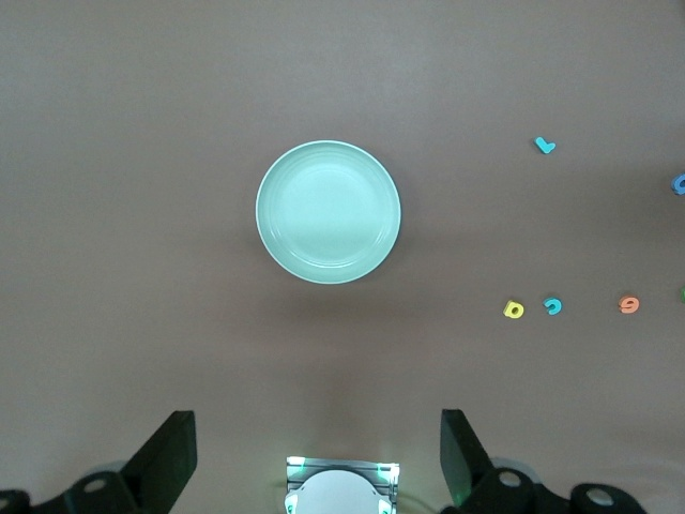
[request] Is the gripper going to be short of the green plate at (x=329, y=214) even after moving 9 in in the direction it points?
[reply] yes
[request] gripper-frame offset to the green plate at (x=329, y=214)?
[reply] left 0.6 in; up 3.6 in; forward 17.0 in
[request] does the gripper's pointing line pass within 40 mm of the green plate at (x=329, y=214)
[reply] no
